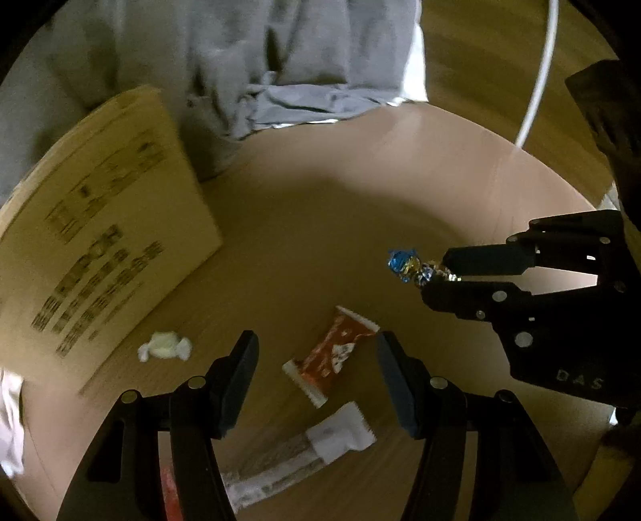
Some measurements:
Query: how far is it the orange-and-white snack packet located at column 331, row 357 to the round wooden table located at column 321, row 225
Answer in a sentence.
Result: Between the orange-and-white snack packet located at column 331, row 357 and the round wooden table located at column 321, row 225, the distance is 124 millimetres.
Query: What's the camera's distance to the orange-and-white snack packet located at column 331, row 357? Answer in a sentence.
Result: Judging by eye, the orange-and-white snack packet located at column 331, row 357 is 146 millimetres from the camera.
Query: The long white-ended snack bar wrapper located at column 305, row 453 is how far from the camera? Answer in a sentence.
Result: From where the picture was taken, the long white-ended snack bar wrapper located at column 305, row 453 is about 116 millimetres away.
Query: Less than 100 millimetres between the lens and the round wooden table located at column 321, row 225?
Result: no
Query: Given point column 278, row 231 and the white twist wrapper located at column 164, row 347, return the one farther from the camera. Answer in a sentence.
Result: Of the two, point column 278, row 231 and the white twist wrapper located at column 164, row 347, the farther is point column 278, row 231.
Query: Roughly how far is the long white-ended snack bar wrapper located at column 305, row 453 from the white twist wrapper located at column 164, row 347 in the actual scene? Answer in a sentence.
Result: As the crow flies, the long white-ended snack bar wrapper located at column 305, row 453 to the white twist wrapper located at column 164, row 347 is 126 millimetres.
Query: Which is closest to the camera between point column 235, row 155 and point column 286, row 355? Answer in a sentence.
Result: Comparing point column 235, row 155 with point column 286, row 355, the nearer to the camera is point column 286, row 355.
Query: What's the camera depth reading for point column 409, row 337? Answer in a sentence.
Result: The range from the camera to point column 409, row 337 is 167 millimetres.
